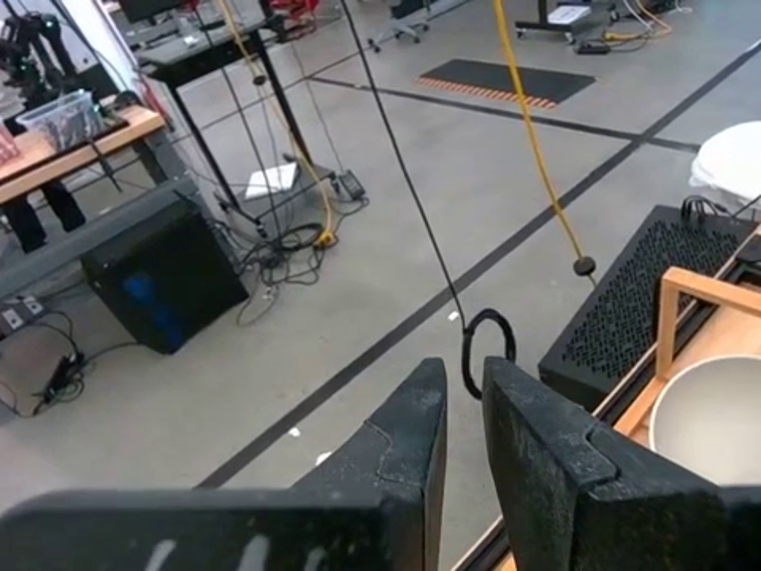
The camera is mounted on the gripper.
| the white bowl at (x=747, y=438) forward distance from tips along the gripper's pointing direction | 27.6 cm. |
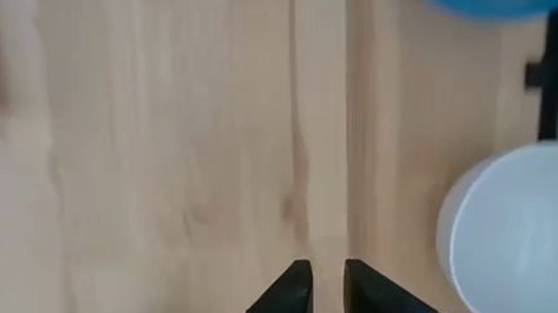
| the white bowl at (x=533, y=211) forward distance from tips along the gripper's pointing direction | 25.4 cm. |
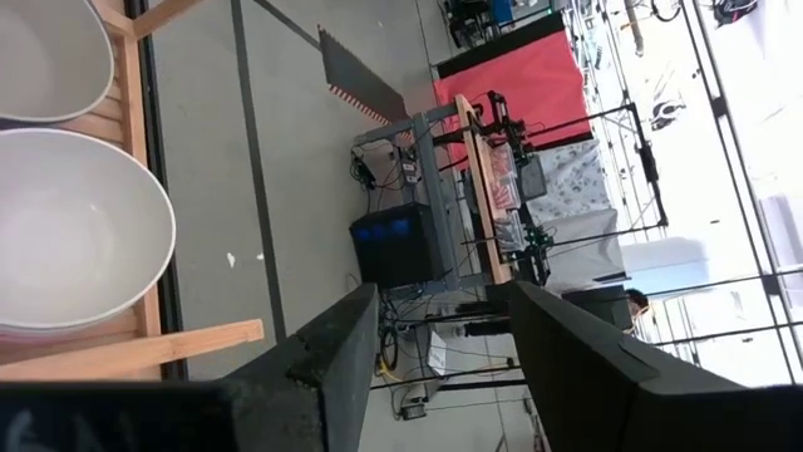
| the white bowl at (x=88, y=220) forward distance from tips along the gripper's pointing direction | 22.9 cm. |
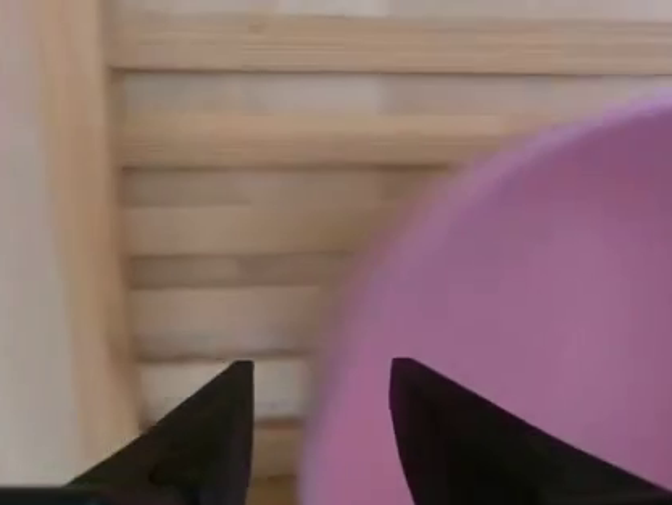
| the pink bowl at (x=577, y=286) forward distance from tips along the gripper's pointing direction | 7.7 cm. |
